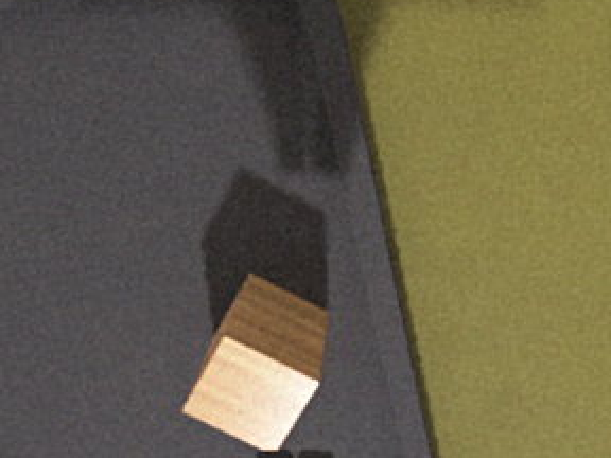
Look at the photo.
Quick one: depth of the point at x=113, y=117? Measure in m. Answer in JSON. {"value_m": 0.156}
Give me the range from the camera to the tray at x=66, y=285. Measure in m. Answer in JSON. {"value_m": 0.173}
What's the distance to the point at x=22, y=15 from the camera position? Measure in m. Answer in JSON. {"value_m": 0.150}
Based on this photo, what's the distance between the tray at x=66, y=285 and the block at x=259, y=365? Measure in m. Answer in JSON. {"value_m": 0.059}
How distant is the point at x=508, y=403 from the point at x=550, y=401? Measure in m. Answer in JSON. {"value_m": 0.011}
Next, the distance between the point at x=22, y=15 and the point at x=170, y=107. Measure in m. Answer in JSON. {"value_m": 0.036}
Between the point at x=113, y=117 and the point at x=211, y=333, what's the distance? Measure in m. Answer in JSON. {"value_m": 0.056}
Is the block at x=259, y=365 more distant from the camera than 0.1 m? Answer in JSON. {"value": true}
